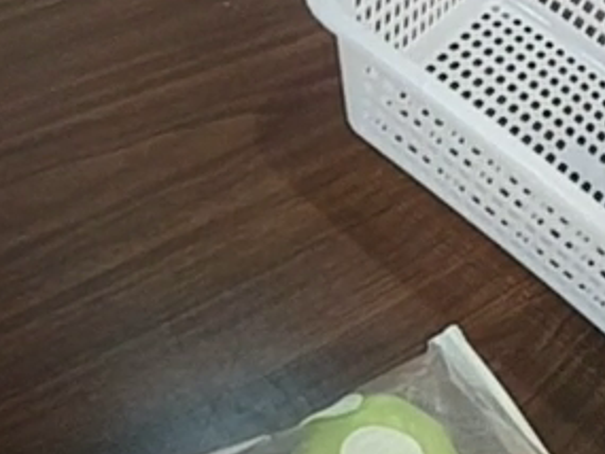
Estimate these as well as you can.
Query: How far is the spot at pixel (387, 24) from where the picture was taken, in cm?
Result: Estimated at 40.3 centimetres.
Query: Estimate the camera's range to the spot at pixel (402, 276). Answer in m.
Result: About 0.370 metres from the camera.
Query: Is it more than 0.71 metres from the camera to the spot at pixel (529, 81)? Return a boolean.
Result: false
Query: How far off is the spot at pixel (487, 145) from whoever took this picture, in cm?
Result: Around 29.5 centimetres.
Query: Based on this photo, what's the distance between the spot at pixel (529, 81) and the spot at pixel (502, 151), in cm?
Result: That's roughly 19.3 centimetres.
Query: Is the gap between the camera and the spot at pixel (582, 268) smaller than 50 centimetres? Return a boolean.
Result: true
